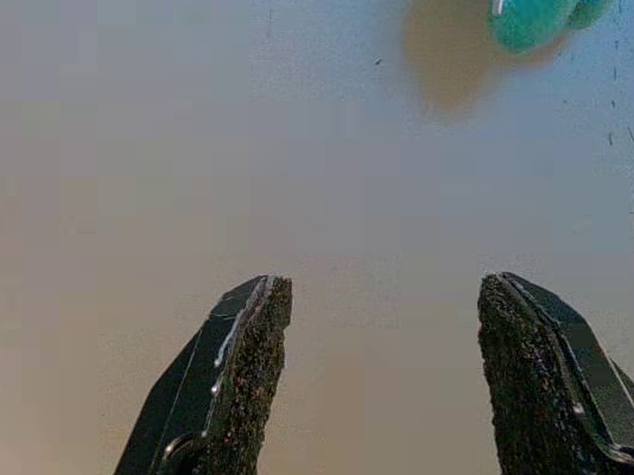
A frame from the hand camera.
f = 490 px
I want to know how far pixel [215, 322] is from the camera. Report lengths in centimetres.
8.4 centimetres
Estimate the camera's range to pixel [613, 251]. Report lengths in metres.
0.225 metres
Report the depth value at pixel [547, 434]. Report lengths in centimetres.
7.4 centimetres
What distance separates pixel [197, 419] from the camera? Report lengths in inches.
2.8 inches
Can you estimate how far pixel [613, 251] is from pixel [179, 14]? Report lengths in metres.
0.220 metres
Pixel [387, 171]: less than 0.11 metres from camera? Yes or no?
No
